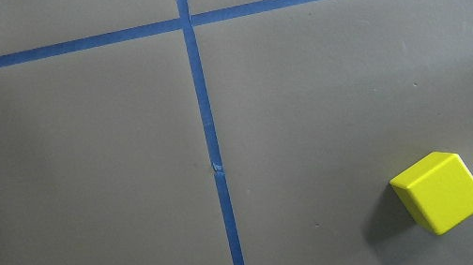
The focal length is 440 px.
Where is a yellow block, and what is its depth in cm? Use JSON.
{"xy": [438, 190], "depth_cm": 34.5}
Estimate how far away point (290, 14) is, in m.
0.387
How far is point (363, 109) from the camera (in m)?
0.391
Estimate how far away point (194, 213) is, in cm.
39.2
